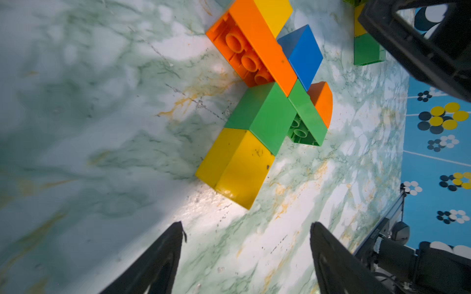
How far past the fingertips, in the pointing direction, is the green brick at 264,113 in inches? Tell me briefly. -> Close to 1.8 inches.
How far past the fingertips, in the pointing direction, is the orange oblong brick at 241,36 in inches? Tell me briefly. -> Close to 2.3 inches.
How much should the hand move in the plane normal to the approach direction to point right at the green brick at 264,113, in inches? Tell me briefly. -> Move the gripper 0.6 inches right and 2.0 inches up.
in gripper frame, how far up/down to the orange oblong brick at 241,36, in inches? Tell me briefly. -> Move 3.7 inches up.
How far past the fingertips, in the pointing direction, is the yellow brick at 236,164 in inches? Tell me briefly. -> Close to 0.9 inches.
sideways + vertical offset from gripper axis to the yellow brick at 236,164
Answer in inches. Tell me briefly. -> It's 0.2 inches left and 1.1 inches up.
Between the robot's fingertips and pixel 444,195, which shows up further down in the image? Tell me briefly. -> The robot's fingertips are further down in the image.
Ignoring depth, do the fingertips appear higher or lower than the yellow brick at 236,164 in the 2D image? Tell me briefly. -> In the 2D image, the fingertips appear lower than the yellow brick at 236,164.
